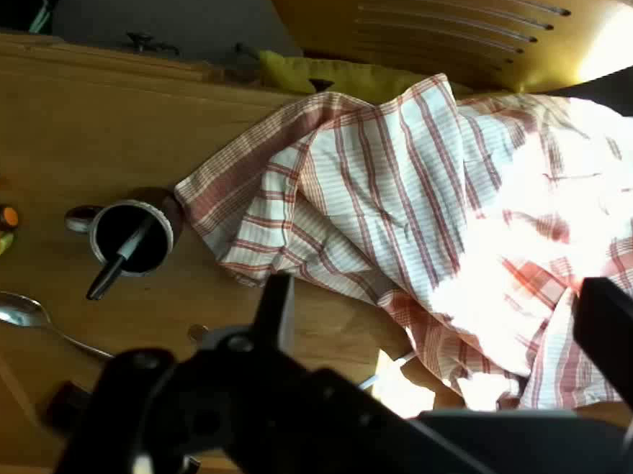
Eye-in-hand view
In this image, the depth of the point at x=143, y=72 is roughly 54.3 centimeters.
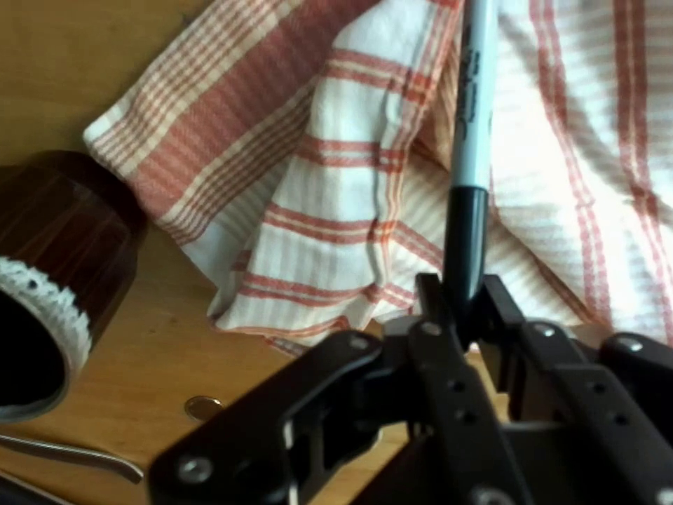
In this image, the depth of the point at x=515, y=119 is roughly 18.5 centimeters.
